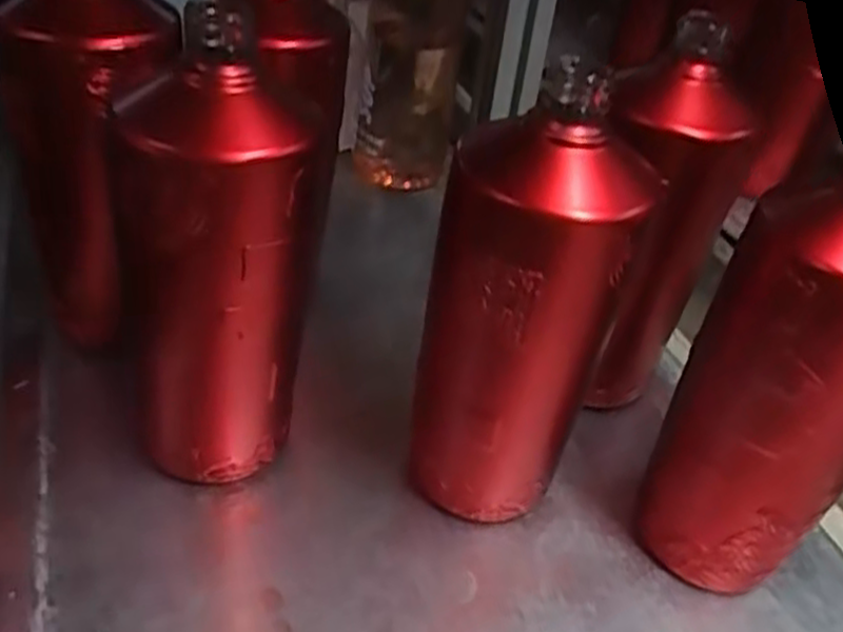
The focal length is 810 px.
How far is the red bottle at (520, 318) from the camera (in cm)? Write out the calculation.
Edges: (604, 71), (430, 501)
Actual size ≈ 21.0 cm
Size in the image = sqrt((604 - 430)^2 + (501 - 71)^2) = 464 px
Distance = focal length * actual size / size in the image = 810 * 21.0 / 464 = 36.7 cm
